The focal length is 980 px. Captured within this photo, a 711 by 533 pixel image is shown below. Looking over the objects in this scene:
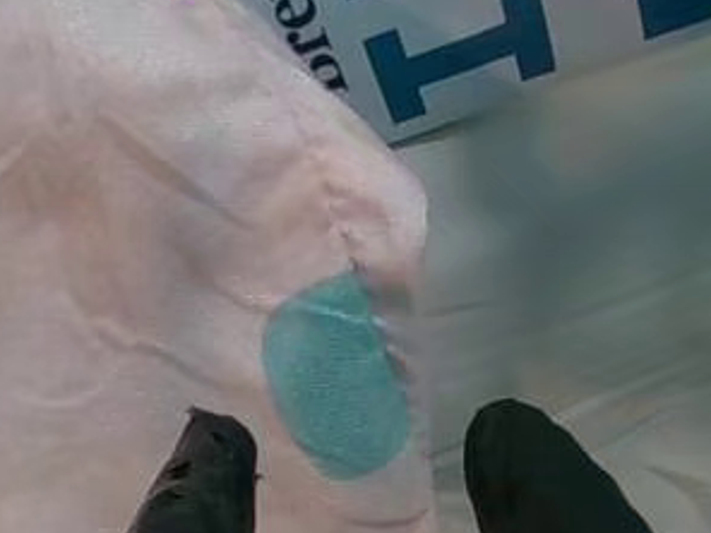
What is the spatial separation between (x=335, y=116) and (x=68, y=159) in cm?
4.3

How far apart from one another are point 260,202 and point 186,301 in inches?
0.73

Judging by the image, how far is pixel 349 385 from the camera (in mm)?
154

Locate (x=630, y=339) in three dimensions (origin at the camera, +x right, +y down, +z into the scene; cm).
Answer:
(6.5, 1.8, 24.0)

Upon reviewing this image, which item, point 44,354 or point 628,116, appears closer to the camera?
point 44,354

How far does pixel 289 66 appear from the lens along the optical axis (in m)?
0.15

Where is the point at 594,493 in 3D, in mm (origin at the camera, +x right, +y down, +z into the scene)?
(21, 20, 85)

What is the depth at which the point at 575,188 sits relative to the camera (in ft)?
0.75

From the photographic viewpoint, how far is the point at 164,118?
14.0 cm

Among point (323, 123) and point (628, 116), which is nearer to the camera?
point (323, 123)

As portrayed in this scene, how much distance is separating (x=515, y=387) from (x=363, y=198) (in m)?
0.10

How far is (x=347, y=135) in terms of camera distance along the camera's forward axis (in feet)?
0.51

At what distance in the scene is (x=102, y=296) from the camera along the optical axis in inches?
5.56

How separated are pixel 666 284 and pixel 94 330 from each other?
5.71 inches

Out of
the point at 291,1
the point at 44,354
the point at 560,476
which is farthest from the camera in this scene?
the point at 291,1

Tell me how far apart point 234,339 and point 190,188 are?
24mm

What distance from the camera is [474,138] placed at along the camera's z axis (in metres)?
0.23

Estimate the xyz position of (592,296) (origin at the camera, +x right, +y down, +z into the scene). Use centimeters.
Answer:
(5.4, 0.7, 23.2)

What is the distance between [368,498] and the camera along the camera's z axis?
0.16m

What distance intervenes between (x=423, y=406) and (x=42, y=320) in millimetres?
64

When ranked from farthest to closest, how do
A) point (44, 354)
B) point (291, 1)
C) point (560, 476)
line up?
point (291, 1), point (44, 354), point (560, 476)

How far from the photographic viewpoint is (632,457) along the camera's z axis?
26.7 centimetres
